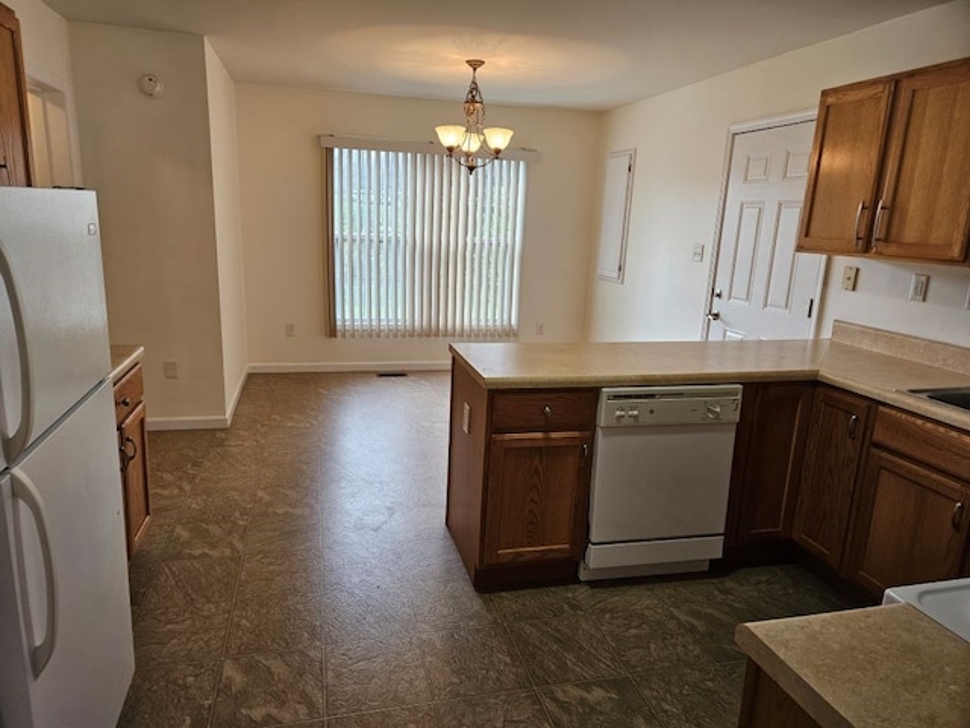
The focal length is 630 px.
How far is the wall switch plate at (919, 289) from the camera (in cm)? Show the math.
Edges: (921, 273), (916, 302)
Actual span: about 13.3 cm
Apparent span = sqrt((921 - 916)^2 + (302 - 273)^2) = 29 px
Distance = focal length * actual span / apparent span = 630 * 13.3 / 29 = 288.9 cm
